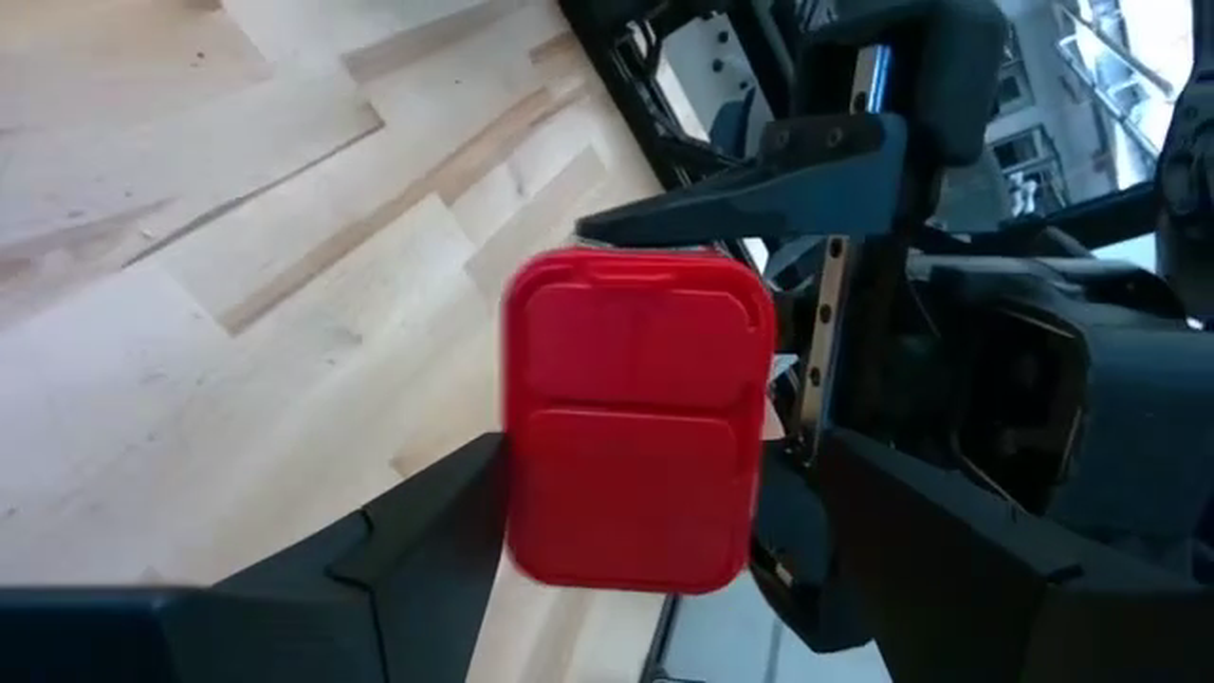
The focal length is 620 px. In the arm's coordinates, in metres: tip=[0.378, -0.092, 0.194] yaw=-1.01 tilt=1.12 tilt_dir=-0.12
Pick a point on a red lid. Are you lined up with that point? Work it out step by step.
Red lid: at (636, 410)
Where the gripper would land if lowered straight down: (668, 454)
Error right in the image ≈ -0.008 m
Error up in the image ≈ 0.005 m
Image right, in the arm's axes = (cos(yaw), sin(yaw)) = (cos(-1.01), sin(-1.01)) = (0.532, -0.847)
Image up, in the arm's axes = (-sin(yaw), cos(yaw)) = (0.847, 0.532)
Move = error right · image right + error up · image up = -0.008 · (0.532, -0.847) + 0.005 · (0.847, 0.532) = (0.000, 0.009) m
Target = tip + move = (0.378, -0.092) + (0.000, 0.009) = (0.378, -0.083) m
Distance to move = √(0.000² + 0.009²) = 0.009 m
Lined up (within 0.02 m)? 0.009 < 0.02, so yes
